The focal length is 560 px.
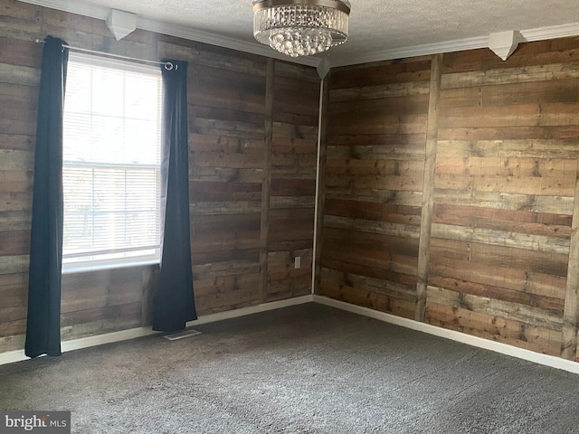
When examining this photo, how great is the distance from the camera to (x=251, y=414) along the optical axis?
10.2ft

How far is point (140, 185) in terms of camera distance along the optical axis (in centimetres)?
429

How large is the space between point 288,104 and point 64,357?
9.45ft

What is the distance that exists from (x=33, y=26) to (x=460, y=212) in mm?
3403

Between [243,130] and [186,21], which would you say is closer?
[186,21]

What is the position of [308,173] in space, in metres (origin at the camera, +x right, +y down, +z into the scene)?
(0.18, -0.43, 5.50)

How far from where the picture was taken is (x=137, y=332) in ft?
14.3

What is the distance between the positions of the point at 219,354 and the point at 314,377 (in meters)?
0.75

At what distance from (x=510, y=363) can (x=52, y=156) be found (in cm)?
352

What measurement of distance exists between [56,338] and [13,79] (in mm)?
1723

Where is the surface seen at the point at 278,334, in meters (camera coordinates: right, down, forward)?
(-0.09, 0.95, 4.54)

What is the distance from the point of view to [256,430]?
293cm

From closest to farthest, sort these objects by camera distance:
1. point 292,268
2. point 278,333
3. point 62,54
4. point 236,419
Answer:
point 236,419
point 62,54
point 278,333
point 292,268

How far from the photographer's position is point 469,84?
4.48 m

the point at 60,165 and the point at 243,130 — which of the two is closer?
the point at 60,165

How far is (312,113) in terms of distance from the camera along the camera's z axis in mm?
5473

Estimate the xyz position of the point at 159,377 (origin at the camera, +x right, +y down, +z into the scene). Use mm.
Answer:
(-826, 1021, 3576)

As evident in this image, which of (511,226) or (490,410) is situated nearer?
(490,410)

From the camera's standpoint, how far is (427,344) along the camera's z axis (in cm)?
445

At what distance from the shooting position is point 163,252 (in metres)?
4.36

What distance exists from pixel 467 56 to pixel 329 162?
1.63 meters

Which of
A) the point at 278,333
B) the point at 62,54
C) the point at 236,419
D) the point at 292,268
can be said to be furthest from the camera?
the point at 292,268

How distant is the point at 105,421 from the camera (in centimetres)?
296
